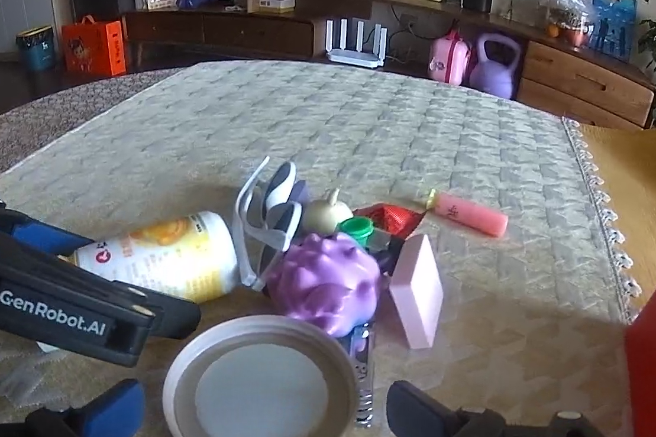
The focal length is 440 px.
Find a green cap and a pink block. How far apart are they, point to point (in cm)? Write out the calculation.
Green cap: at (360, 227), depth ≈ 21.3 cm
Pink block: at (416, 288), depth ≈ 19.6 cm
Gap in the image plane ≈ 3.8 cm
Depth gap = 21.3 - 19.6 = 1.7 cm
Distance = √(gap in the image plane² + depth gap²) = √(3.8² + 1.7²) = 4.2 cm
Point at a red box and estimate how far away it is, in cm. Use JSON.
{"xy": [94, 48], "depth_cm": 207.7}
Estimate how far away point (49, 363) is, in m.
0.206
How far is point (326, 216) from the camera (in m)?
0.260
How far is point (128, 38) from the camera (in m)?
2.096
